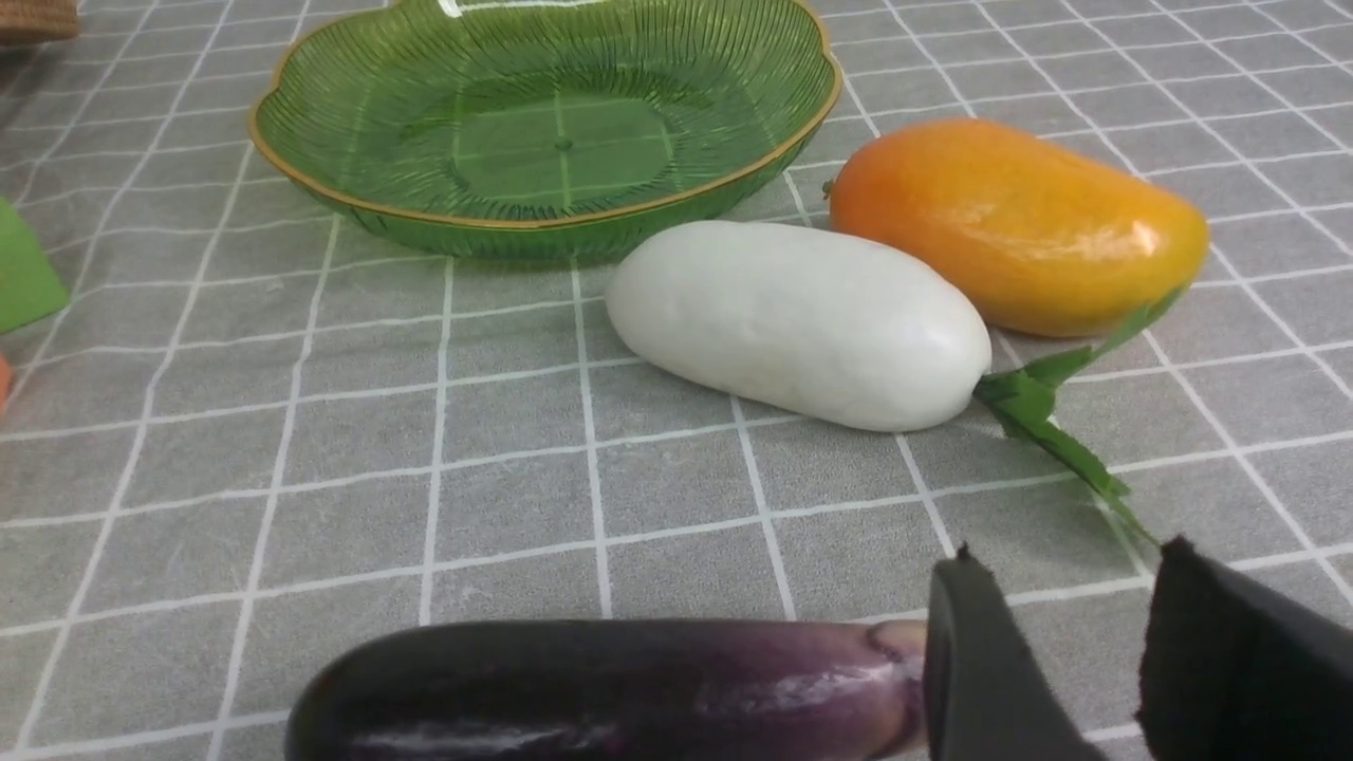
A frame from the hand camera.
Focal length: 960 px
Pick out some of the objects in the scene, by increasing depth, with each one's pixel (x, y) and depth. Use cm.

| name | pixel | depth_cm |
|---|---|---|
| purple eggplant | [659, 689] | 18.5 |
| white radish | [841, 329] | 27.1 |
| green object | [1022, 400] | 28.1 |
| orange mango | [1044, 238] | 29.6 |
| green object | [31, 291] | 35.3 |
| green object | [536, 131] | 44.7 |

